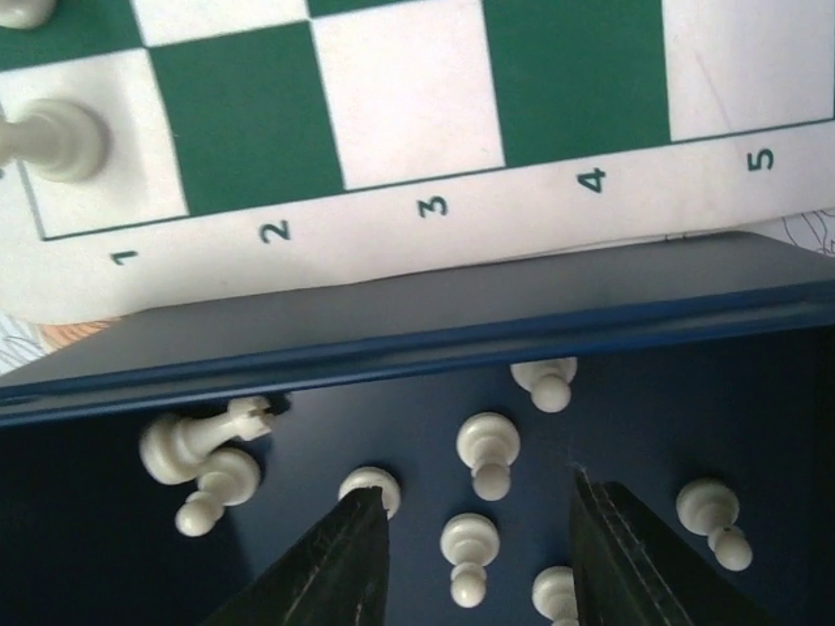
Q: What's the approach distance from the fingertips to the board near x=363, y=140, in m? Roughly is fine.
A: Approximately 0.06 m.
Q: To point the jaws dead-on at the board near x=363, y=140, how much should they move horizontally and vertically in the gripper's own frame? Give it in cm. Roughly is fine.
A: Move the gripper 3 cm left and 5 cm up.
